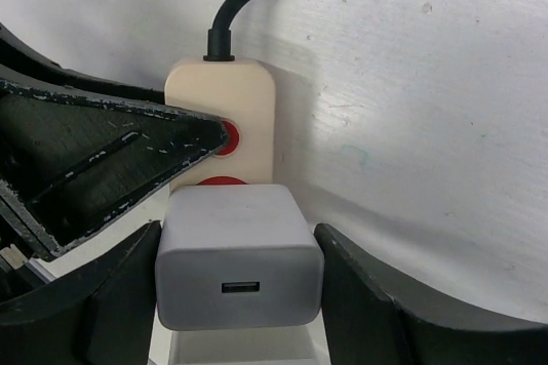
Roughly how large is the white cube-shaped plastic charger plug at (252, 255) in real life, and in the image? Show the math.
Actual size ≈ 5.0 cm
Edges: (157, 259), (321, 253)
Size in pixels = √((321 - 157)² + (259 - 253)²) = 164 px
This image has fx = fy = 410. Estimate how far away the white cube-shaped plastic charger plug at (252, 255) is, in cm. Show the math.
Depth = focal length · actual size / size in pixels = 410 · 5.0 / 164 = 12.5 cm
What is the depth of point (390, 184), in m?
0.174
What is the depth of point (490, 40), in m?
0.140
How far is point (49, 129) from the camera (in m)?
0.152
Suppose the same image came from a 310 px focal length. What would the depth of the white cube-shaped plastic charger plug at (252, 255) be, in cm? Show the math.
Depth = focal length · actual size / size in pixels = 310 · 5.0 / 164 = 9.5 cm
